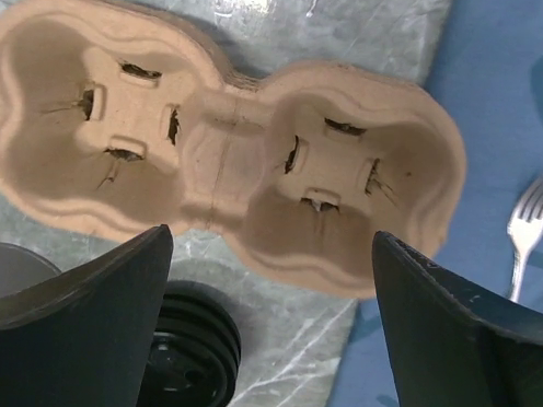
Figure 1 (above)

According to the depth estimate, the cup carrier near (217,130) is 19 cm from the camera.
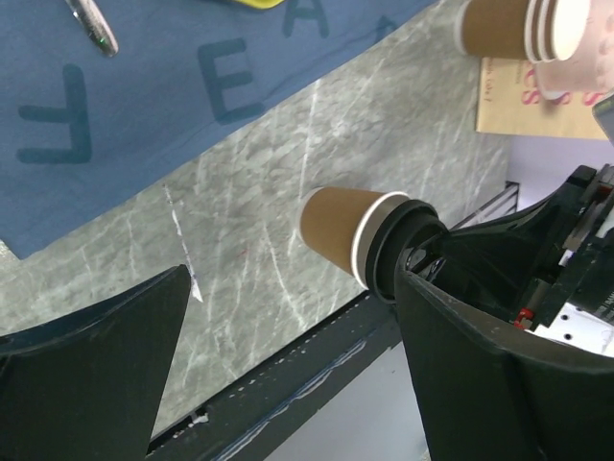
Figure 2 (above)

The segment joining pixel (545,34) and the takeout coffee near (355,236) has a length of 30 cm.
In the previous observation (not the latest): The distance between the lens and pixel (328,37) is 23 cm.
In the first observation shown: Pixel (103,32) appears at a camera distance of 17 cm.
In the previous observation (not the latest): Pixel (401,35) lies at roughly 23 cm from the camera.
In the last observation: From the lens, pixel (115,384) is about 9 cm away.
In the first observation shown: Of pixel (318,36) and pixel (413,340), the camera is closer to pixel (413,340).
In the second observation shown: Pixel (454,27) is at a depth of 45 cm.
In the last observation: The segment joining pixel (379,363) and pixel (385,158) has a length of 30 cm.
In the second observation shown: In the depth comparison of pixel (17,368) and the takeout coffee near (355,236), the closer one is pixel (17,368).
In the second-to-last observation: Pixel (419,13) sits 22 cm from the camera.
